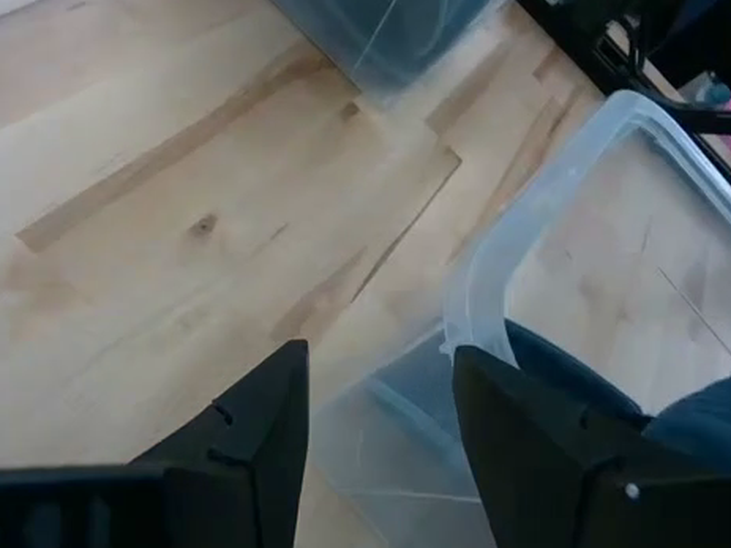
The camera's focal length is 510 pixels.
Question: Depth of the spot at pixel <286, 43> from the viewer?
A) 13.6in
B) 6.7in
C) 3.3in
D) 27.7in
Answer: A

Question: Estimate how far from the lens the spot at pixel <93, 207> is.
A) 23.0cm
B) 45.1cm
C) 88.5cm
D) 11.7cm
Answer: A

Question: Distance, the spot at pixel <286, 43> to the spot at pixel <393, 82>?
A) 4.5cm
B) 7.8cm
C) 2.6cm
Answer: B

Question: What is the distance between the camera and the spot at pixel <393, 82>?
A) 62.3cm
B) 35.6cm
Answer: B

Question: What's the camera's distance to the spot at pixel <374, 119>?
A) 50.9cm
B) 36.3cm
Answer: B

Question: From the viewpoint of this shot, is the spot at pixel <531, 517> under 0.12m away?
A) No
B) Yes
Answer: B

